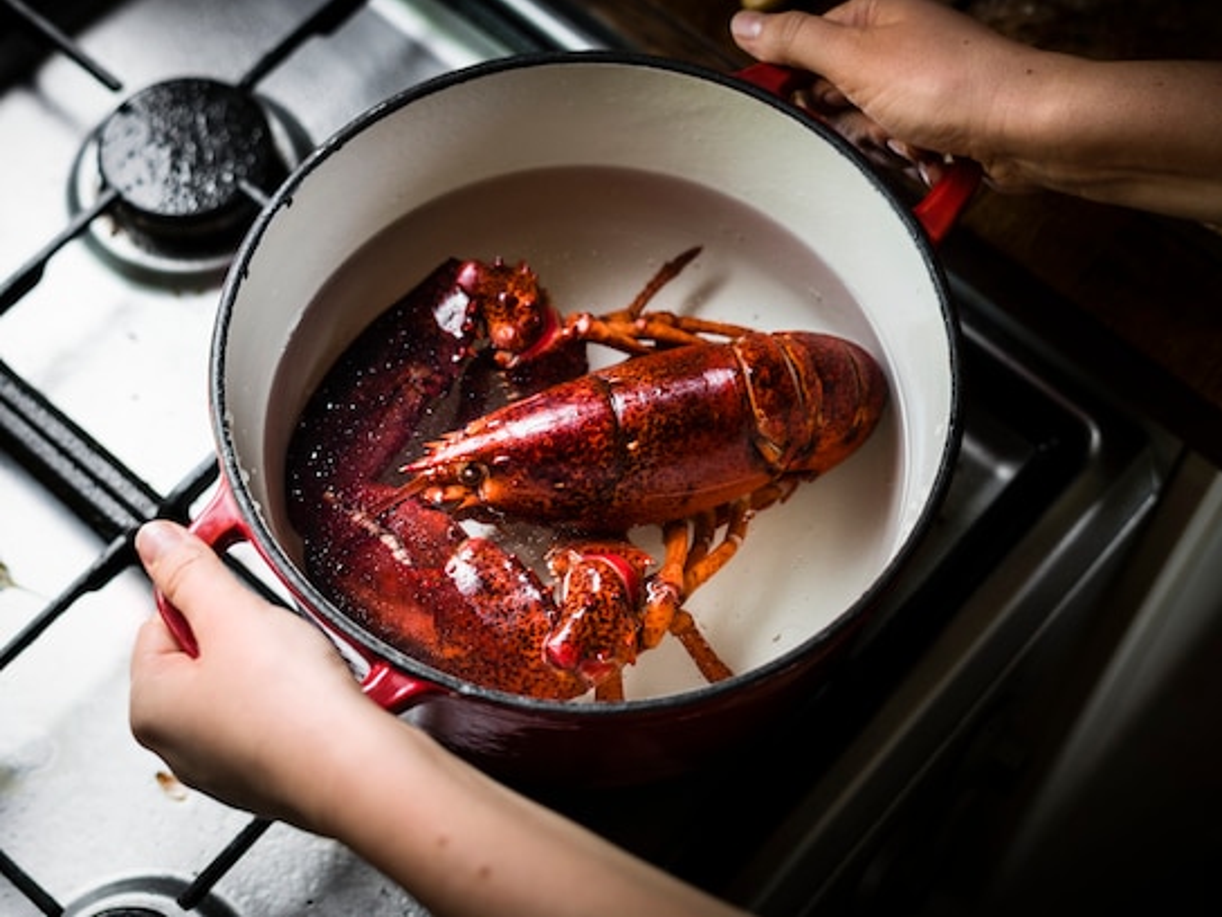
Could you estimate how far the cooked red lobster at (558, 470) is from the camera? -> approximately 85.4 cm
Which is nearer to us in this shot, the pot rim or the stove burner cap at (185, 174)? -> the pot rim
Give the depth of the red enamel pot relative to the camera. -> approximately 87.5 cm
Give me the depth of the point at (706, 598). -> approximately 81.5 cm
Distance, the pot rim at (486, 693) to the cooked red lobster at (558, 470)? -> approximately 20.3 cm
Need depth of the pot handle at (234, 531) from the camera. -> approximately 70.8 cm
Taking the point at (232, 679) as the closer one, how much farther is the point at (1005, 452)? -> approximately 19.0 cm
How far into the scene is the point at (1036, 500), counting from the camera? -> approximately 84.2 cm
